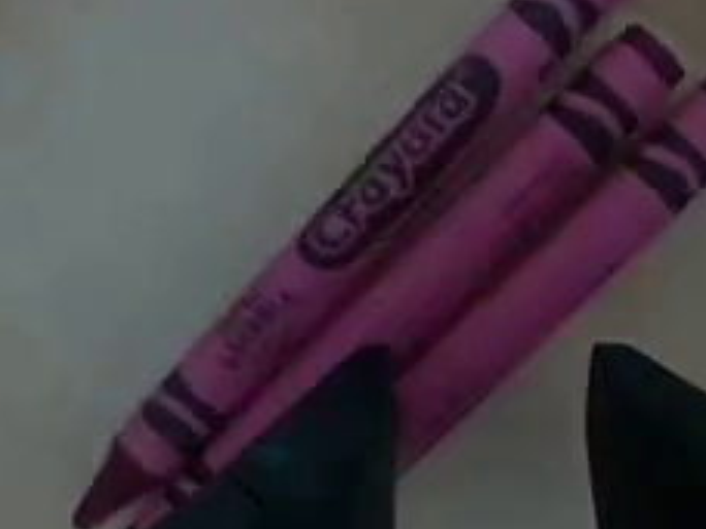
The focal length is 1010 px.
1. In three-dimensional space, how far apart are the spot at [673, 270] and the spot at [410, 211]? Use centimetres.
about 3 cm
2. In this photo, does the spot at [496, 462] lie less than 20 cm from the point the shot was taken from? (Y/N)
Y
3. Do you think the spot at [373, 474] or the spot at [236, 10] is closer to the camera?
the spot at [373, 474]
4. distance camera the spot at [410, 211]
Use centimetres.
about 11 cm
